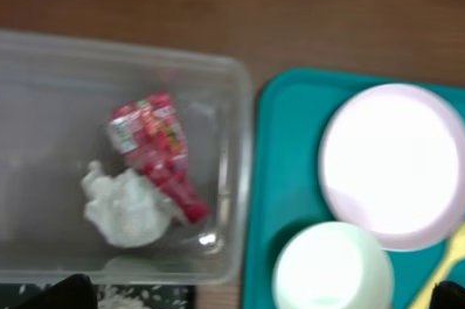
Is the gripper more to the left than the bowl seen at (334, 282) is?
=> Yes.
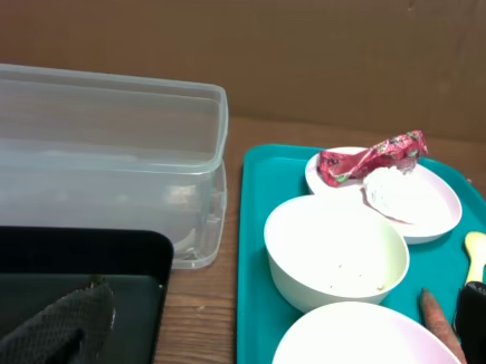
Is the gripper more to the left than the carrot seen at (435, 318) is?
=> Yes.
